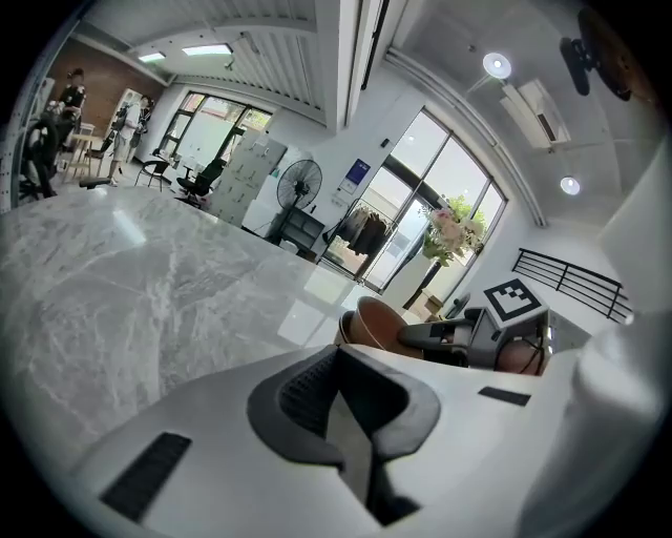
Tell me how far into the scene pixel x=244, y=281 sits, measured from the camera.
0.24 m.

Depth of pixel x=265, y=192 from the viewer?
2.40 m.

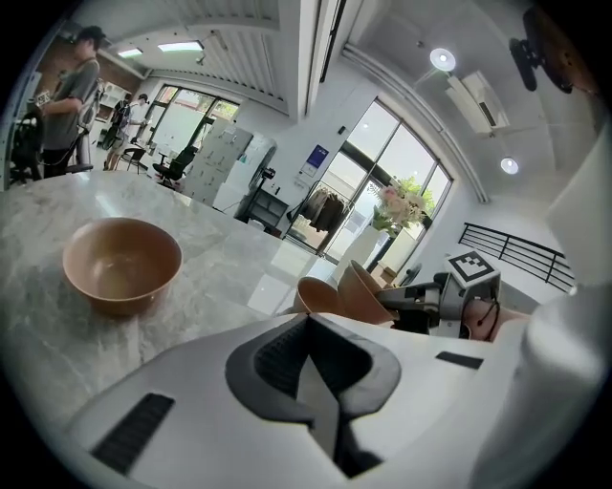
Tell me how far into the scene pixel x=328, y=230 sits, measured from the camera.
3.02 m.

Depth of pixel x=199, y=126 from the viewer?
2.54 m.

